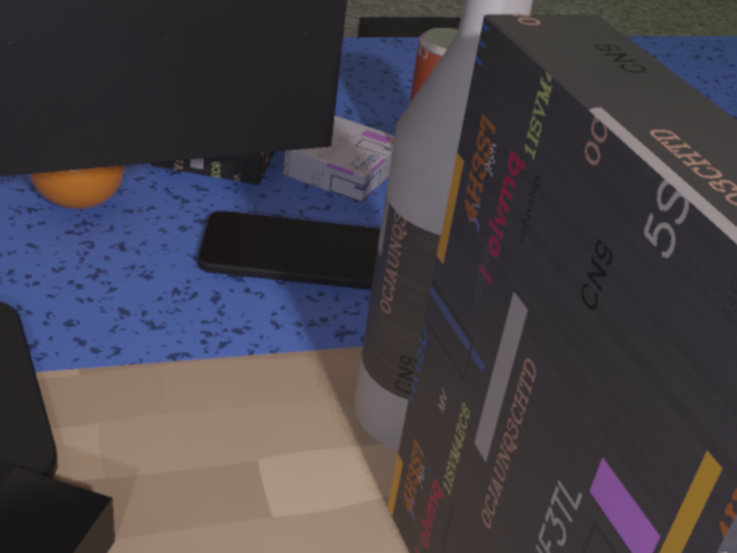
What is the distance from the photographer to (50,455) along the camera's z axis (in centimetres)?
51.5

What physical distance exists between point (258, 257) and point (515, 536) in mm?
357

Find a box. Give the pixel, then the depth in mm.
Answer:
[345,161], 789 mm

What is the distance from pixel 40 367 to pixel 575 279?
1.232 feet

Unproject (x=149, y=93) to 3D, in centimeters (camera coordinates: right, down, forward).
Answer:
(-10.8, -9.1, 48.9)

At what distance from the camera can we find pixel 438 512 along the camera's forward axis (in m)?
0.46

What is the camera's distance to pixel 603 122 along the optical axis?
11.87 inches

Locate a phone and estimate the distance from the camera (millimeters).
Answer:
(289,249), 705 millimeters

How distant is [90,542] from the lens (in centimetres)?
45.5

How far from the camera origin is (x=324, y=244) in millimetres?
716

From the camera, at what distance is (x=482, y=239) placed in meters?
0.39

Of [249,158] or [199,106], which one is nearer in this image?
[199,106]

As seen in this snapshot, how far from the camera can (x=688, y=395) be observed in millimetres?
274

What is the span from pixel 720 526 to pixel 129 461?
35.2 cm

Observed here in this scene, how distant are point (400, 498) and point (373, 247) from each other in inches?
10.20

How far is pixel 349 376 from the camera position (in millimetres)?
610

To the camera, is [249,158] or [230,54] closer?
[230,54]

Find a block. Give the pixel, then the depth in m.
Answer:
(34, 544), 0.441 m

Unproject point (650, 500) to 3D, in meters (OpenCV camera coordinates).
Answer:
(0.089, 0.070, 0.296)
